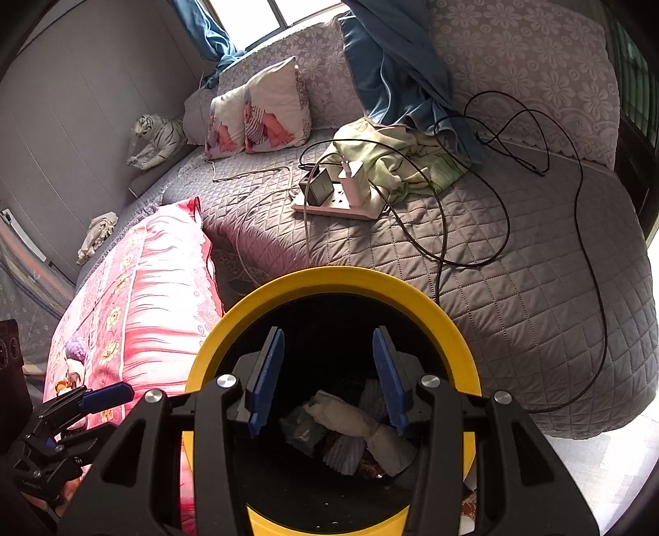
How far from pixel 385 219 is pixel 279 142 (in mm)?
684

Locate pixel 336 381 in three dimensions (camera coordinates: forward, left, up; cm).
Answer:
(34.3, -1.0, -16.4)

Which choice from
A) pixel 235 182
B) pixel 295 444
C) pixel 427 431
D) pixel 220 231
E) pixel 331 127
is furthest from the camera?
pixel 331 127

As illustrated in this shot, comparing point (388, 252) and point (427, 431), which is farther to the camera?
point (388, 252)

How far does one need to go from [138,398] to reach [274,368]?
25.0cm

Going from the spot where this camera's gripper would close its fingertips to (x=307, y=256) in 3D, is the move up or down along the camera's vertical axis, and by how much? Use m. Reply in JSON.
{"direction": "up", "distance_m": 0.058}

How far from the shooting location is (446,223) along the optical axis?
14.86 inches

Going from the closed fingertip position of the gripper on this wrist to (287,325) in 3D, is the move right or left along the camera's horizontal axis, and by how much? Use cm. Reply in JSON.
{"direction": "left", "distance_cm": 4.9}

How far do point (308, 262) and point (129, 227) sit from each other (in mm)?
1465

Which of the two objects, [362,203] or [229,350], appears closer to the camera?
[229,350]

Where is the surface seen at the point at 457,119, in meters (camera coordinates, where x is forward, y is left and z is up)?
(0.423, -0.274, 0.318)

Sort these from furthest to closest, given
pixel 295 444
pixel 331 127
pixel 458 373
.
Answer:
pixel 331 127 > pixel 295 444 > pixel 458 373

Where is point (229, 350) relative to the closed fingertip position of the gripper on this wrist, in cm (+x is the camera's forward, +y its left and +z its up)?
(12.7, 11.2, -5.5)

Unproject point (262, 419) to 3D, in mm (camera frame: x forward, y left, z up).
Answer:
(71, 22, -50)

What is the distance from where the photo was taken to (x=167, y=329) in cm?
30.9

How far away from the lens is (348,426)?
290 mm

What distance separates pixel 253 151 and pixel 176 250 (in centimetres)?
71.5

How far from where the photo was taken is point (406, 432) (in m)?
0.06

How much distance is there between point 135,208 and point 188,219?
134.7 centimetres

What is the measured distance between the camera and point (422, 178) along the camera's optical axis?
17.39 inches

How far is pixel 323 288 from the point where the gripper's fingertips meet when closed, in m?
0.13

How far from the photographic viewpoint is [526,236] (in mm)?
304

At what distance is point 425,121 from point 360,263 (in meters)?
0.36

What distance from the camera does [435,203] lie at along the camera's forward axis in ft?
1.37

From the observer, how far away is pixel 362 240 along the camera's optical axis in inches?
16.18

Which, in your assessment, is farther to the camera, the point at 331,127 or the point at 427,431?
the point at 331,127

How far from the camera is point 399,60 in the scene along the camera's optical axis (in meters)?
0.47
